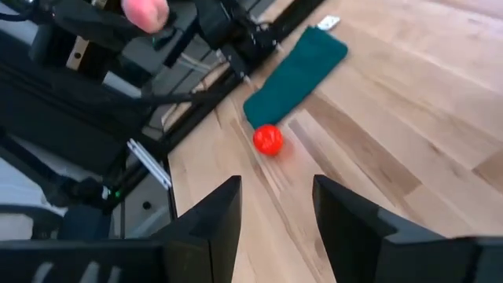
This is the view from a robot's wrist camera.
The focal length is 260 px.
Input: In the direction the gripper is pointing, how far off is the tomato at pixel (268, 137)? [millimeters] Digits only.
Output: 320
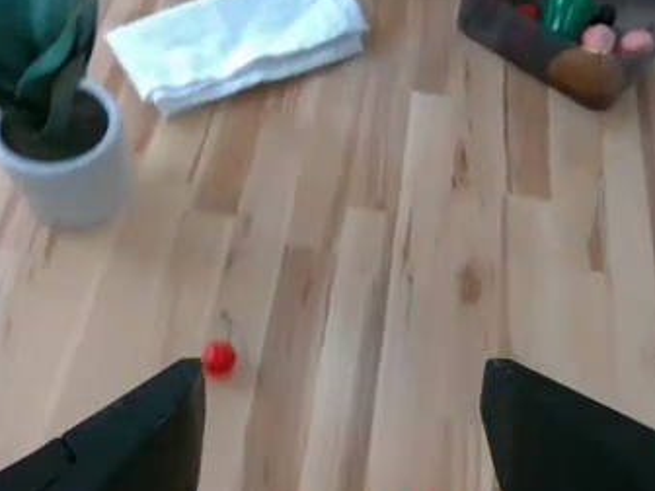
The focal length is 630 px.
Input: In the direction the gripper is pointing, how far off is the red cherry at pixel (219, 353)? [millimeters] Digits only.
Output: 310
